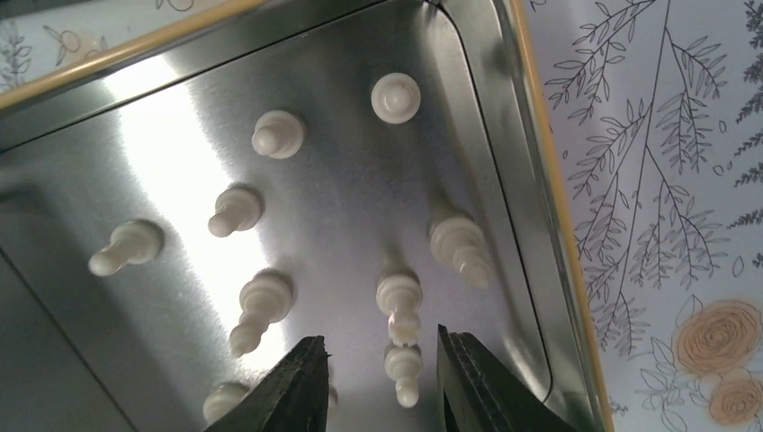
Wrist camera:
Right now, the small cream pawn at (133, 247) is 0.10 meters from the gripper tips.
